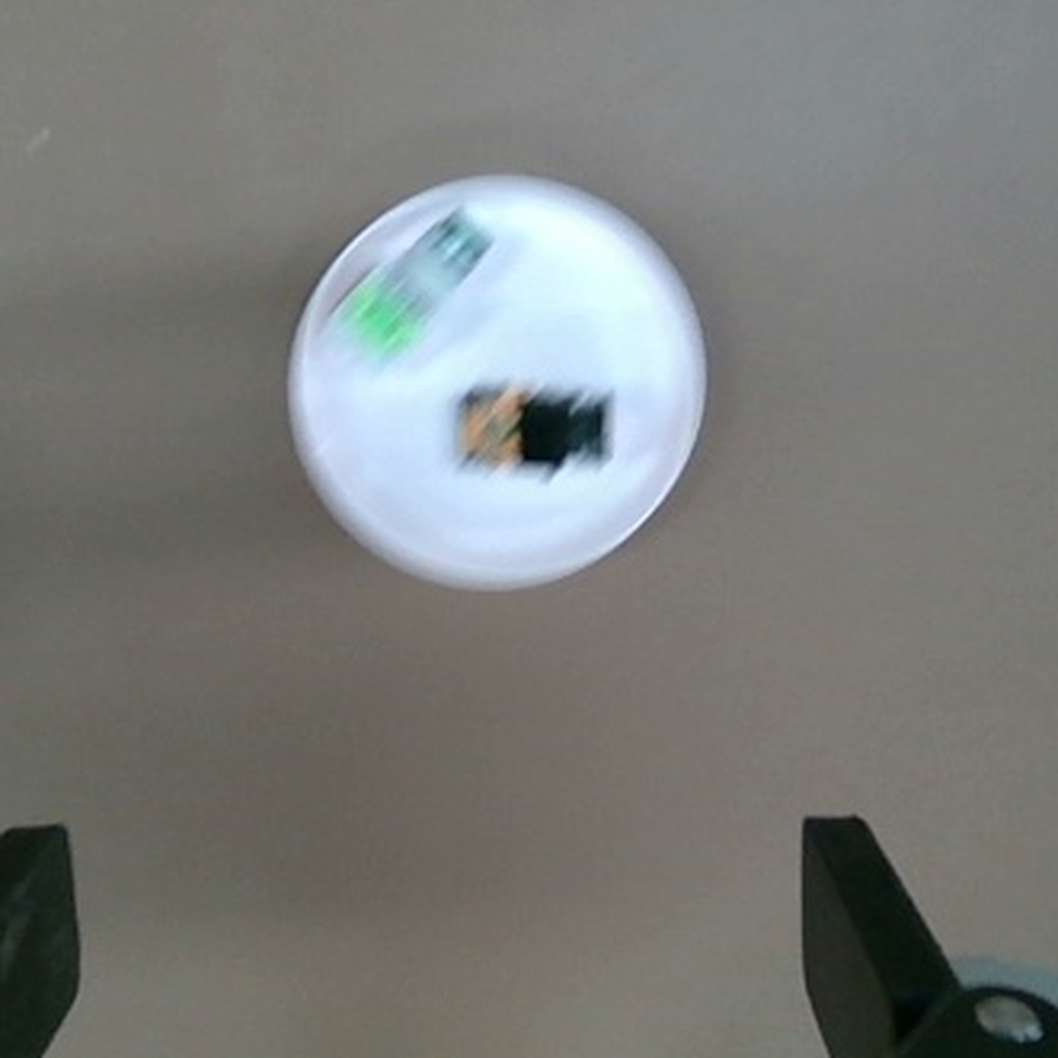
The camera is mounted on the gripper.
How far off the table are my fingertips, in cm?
The tips are 41.9 centimeters up.
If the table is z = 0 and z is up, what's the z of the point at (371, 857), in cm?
Its height is 0.0 centimeters.
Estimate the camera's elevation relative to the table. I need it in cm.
It's 56.9 centimeters up.
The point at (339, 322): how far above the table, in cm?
Its height is 2.0 centimeters.
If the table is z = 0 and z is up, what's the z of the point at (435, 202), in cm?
Its height is 1.5 centimeters.
